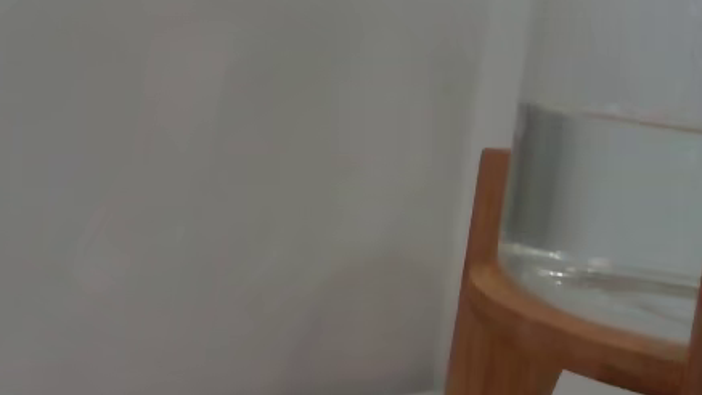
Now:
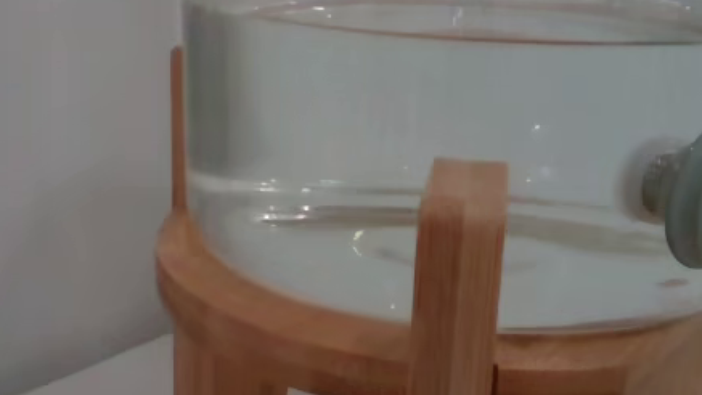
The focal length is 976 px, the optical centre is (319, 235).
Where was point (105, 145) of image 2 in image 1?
[402, 227]
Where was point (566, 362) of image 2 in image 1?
out of view
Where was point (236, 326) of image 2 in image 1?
[544, 329]
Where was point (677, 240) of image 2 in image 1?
out of view
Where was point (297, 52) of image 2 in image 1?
[613, 141]
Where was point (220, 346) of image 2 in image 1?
[528, 343]
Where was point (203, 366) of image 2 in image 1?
out of view
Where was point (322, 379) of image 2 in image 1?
[609, 369]
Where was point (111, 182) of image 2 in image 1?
[401, 257]
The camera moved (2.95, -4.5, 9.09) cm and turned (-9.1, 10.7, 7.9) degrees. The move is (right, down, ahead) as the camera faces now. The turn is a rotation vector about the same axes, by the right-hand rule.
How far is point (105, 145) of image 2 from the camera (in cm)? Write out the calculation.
Match in image 1: (402, 227)
Lens distortion: small
Without the rotation = (402, 227) rotated by (9.1, -10.7, -7.9) degrees = (206, 71)
Shift in x = 206 - 105 = 101 px
Pixels from centre = 206 - 319 = -113 px
Depth = (focal length * move right - pixels from centre * move ahead) / shift = (976 * 2.95 - (-113) * 9.09) / 101 = (2879.2 - (-1027.17)) / 101 = 3906.37 / 101 = 38.7 cm
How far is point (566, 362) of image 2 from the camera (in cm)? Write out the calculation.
Match in image 1: out of view, so can't triangulate
Depth by eye ≈ 19.5 cm
